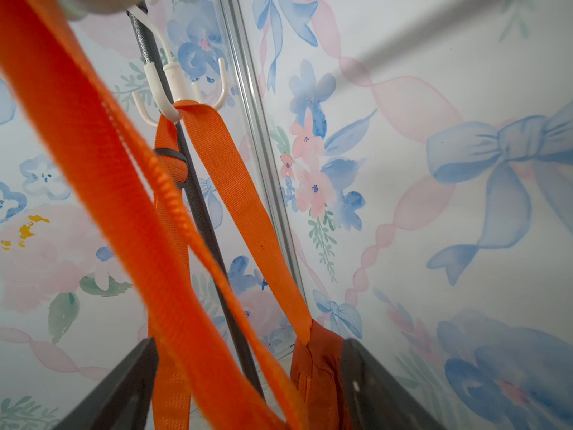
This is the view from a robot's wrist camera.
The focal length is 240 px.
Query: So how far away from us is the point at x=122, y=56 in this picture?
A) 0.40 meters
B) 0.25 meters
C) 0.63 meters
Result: A
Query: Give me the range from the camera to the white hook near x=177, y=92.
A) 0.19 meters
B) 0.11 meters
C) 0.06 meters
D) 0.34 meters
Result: A
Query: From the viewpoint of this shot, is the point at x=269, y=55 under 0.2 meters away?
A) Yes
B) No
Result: B
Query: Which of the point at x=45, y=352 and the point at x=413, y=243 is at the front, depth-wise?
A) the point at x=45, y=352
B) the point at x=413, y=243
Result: B
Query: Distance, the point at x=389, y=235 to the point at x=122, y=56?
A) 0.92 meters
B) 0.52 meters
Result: B
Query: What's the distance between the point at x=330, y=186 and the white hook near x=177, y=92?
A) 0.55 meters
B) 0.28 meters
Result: B
